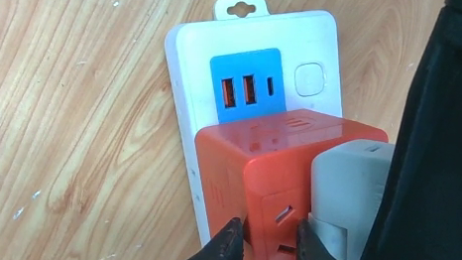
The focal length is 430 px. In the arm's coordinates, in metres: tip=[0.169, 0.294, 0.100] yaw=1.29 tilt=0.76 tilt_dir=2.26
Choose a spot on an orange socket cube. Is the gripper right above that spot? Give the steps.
Orange socket cube: pixel (256, 153)
Going straight down, the gripper lands at: (268, 227)
Error right in the picture ≈ -0.005 m
Error up in the picture ≈ 0.027 m
Picture right, in the arm's axes = (cos(yaw), sin(yaw)) = (cos(1.29), sin(1.29)) = (0.277, 0.961)
Picture up, in the arm's axes = (-sin(yaw), cos(yaw)) = (-0.961, 0.277)
Move = error right * picture right + error up * picture up = -0.005 * (0.277, 0.961) + 0.027 * (-0.961, 0.277) = (-0.027, 0.003) m
Goal = tip + move = (0.169, 0.294) + (-0.027, 0.003) = (0.142, 0.297) m
Distance to move = sqrt((-0.027)^2 + 0.003^2) = 0.027 m
Lined up (within 0.02 m)? 0.027 >= 0.02, so no
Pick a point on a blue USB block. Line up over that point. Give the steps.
Blue USB block: pixel (247, 73)
Going straight down, the gripper lands at: (268, 227)
Error right in the picture ≈ 0.014 m, after correcting for the viewing angle (in raw pixels, the point is left of the landing spot)
Error up in the picture ≈ 0.050 m
Picture right, in the arm's axes = (cos(yaw), sin(yaw)) = (cos(1.29), sin(1.29)) = (0.277, 0.961)
Picture up, in the arm's axes = (-sin(yaw), cos(yaw)) = (-0.961, 0.277)
Move = error right * picture right + error up * picture up = 0.014 * (0.277, 0.961) + 0.050 * (-0.961, 0.277) = (-0.044, 0.027) m
Goal = tip + move = (0.169, 0.294) + (-0.044, 0.027) = (0.125, 0.321) m
Distance to move = sqrt((-0.044)^2 + 0.027^2) = 0.052 m
Already lined up (within 0.02 m)? 0.052 >= 0.02, so no
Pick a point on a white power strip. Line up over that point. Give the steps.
White power strip: pixel (299, 32)
Going straight down, the gripper lands at: (268, 227)
Error right in the picture ≈ 0.039 m
Error up in the picture ≈ 0.068 m
Picture right, in the arm's axes = (cos(yaw), sin(yaw)) = (cos(1.29), sin(1.29)) = (0.277, 0.961)
Picture up, in the arm's axes = (-sin(yaw), cos(yaw)) = (-0.961, 0.277)
Move = error right * picture right + error up * picture up = 0.039 * (0.277, 0.961) + 0.068 * (-0.961, 0.277) = (-0.055, 0.056) m
Goal = tip + move = (0.169, 0.294) + (-0.055, 0.056) = (0.114, 0.350) m
Distance to move = sqrt((-0.055)^2 + 0.056^2) = 0.078 m
Already lined up (within 0.02 m)? 0.078 >= 0.02, so no
